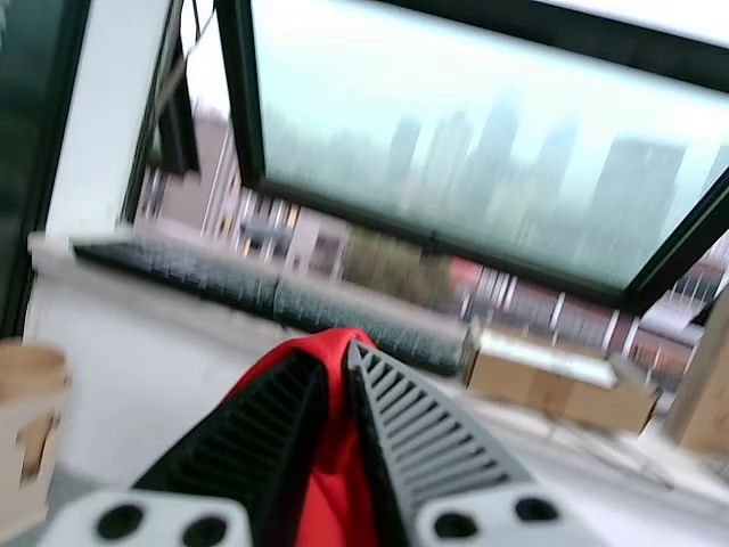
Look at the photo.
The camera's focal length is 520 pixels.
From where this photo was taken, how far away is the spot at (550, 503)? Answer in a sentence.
I'd say 2.9 inches.
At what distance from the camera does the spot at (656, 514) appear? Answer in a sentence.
The spot at (656, 514) sits about 20.4 inches away.
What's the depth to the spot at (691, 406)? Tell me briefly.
Around 23.1 inches.
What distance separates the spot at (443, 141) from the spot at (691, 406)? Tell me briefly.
approx 16.9 inches
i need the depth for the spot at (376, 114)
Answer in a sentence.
That's 27.2 inches.
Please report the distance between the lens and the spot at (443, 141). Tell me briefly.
27.2 inches.
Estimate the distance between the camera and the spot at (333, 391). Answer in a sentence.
I'd estimate 5.0 inches.
